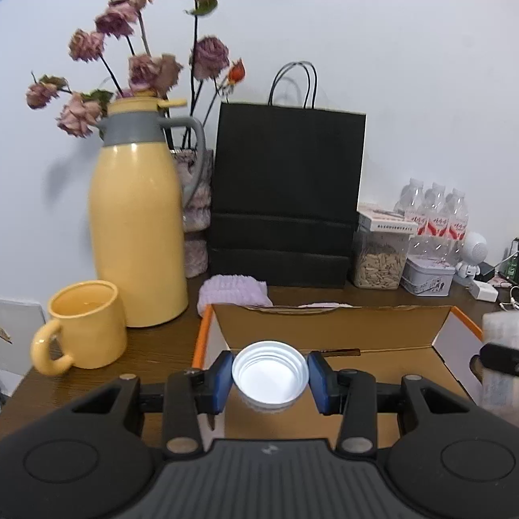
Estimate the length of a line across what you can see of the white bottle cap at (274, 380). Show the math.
Actual span ≈ 3.3 cm
Opposite edges: (255, 342), (288, 407)
Span in pixels = sqrt((288 - 255)^2 + (407 - 342)^2) = 73 px
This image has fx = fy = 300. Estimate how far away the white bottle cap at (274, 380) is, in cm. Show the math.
Depth = focal length * actual span / span in pixels = 300 * 3.3 / 73 = 13.6 cm
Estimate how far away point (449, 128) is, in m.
0.52
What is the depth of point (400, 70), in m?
0.47
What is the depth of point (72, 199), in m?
0.57
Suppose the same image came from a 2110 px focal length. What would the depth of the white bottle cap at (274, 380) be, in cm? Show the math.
Depth = focal length * actual span / span in pixels = 2110 * 3.3 / 73 = 95.4 cm
